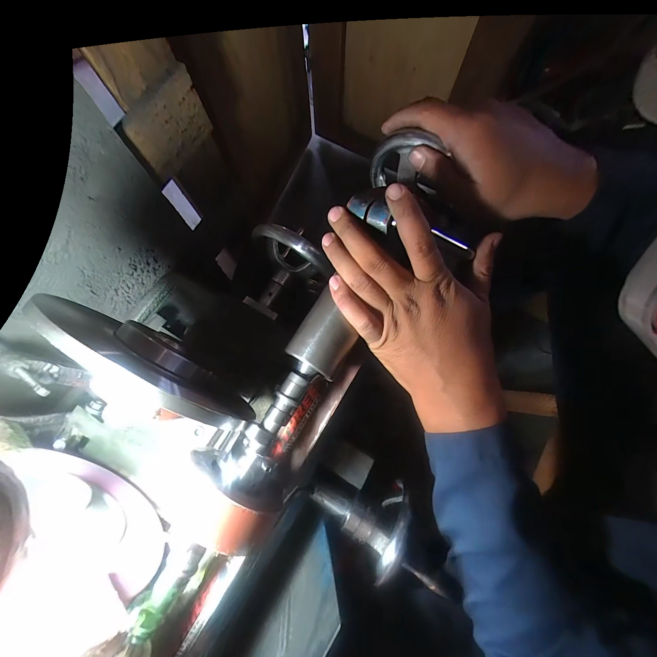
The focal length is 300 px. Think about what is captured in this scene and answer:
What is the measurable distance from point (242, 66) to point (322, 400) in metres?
0.890

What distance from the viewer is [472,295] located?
0.237 meters

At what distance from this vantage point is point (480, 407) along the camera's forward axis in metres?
0.218

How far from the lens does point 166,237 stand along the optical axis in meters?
0.504

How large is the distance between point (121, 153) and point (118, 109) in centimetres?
8.1

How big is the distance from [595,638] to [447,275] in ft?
0.823

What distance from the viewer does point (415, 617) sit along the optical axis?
0.288 meters

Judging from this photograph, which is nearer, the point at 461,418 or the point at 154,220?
the point at 461,418

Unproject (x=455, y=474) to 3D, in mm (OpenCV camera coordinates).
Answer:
(98, 112, 233)

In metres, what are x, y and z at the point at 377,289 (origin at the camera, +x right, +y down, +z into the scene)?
(0.037, -0.029, 0.228)

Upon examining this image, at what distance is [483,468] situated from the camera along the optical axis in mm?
218

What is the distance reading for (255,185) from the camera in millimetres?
1246

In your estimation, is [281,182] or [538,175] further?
[281,182]

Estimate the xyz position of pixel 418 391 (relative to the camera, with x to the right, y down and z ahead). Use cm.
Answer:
(7.3, 5.1, 24.5)

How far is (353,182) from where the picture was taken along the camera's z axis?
1157 millimetres

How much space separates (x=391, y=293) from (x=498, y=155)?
0.397 ft

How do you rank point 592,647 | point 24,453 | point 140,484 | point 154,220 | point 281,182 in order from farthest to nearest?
point 281,182
point 154,220
point 140,484
point 24,453
point 592,647

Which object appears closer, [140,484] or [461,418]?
[461,418]

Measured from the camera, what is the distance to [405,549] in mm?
309

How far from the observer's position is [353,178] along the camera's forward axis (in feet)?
3.736

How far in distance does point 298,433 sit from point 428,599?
0.212m

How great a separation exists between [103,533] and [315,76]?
126.2 centimetres

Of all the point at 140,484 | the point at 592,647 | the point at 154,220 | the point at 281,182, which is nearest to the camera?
the point at 592,647
